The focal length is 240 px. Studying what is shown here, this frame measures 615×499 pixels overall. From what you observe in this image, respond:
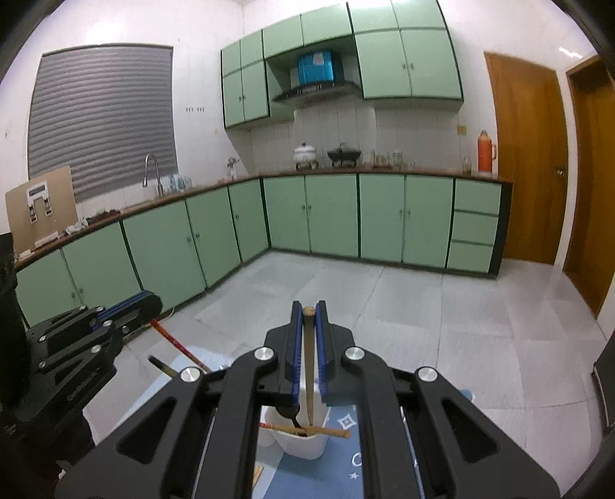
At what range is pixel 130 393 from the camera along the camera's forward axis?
2.579ft

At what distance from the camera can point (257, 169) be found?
9.062ft

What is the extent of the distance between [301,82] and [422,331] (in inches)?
88.43

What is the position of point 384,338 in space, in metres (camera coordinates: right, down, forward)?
(0.407, 0.462, 1.147)

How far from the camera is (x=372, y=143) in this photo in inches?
79.87

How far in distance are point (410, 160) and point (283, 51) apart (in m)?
1.58

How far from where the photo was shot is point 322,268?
6.438 ft

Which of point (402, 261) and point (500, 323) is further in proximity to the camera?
point (402, 261)

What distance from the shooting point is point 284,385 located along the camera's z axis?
0.07 m

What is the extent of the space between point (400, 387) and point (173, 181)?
2.28 metres

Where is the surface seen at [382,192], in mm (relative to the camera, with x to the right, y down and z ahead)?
(556, -439, 1669)

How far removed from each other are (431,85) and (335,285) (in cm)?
168.4

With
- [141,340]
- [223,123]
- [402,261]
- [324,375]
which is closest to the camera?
[324,375]

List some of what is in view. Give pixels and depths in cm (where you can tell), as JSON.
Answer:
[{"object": "blue mat", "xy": [346, 461]}, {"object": "red chopstick", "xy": [173, 340]}, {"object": "white holder", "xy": [304, 441], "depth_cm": 20.6}, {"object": "plain wooden chopstick", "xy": [308, 369]}]

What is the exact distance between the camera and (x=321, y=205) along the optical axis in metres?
1.96

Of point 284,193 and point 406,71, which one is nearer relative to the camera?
point 406,71

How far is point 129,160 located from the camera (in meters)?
1.43

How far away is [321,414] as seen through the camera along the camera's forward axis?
0.23 meters
